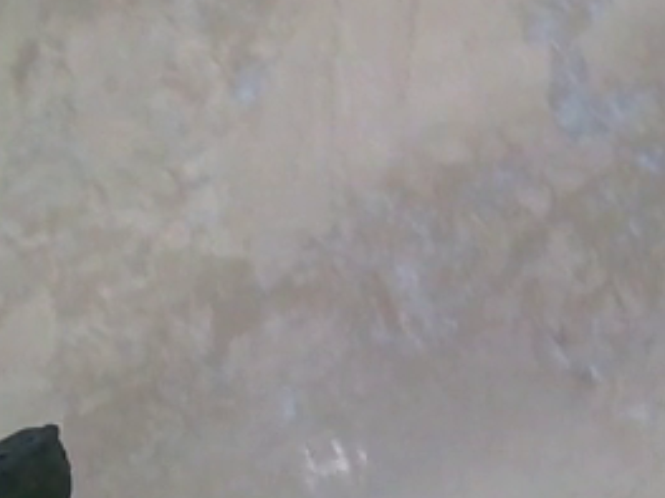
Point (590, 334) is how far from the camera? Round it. It's 0.31 m away.
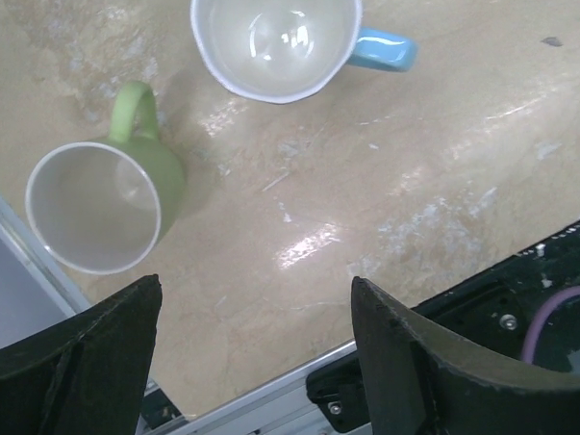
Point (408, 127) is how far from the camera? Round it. It's 0.32 m away.
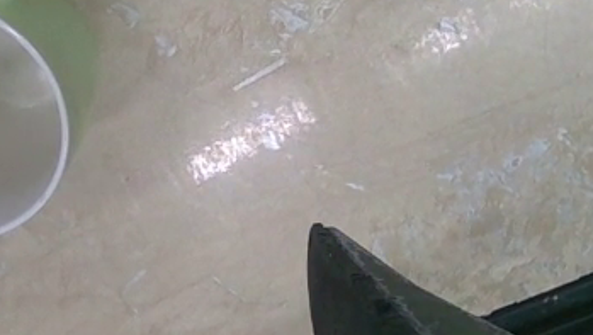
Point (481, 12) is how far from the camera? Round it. It's 0.32 m away.
